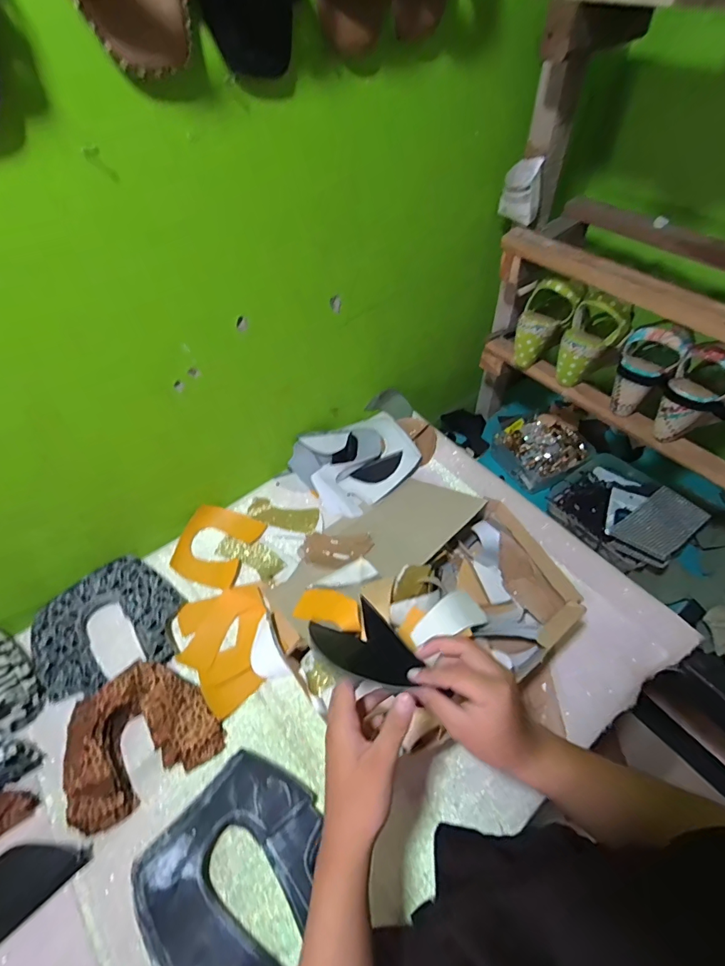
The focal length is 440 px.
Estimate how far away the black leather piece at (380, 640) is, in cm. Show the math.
Edge pixels: (309, 624), (424, 665)
Physical size ≈ 11.2 cm
Apparent size = √((424 − 309)² + (665 − 624)²) = 122 px
Distance from the camera = focal length × physical size / apparent size = 440 × 11.2 / 122 = 40.4 cm
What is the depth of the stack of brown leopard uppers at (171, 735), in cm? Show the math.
Edge pixels: (66, 821), (215, 716)
Physical size ≈ 22.4 cm
Apparent size = √((215 − 66)² + (821 − 716)²) = 182 px
Distance from the camera = focal length × physical size / apparent size = 440 × 22.4 / 182 = 54.2 cm
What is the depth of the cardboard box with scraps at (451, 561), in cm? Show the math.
Edge pixels: (273, 589), (582, 620)
Physical size ≈ 42.8 cm
Apparent size = √((582 − 273)² + (620 − 589)²) = 311 px
Distance from the camera = focal length × physical size / apparent size = 440 × 42.8 / 311 = 60.6 cm
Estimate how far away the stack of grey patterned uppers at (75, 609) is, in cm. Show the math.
Edge pixels: (32, 661), (184, 598)
Physical size ≈ 23.7 cm
Apparent size = √((184 − 32)² + (661 − 598)²) = 165 px
Distance from the camera = focal length × physical size / apparent size = 440 × 23.7 / 165 = 63.2 cm
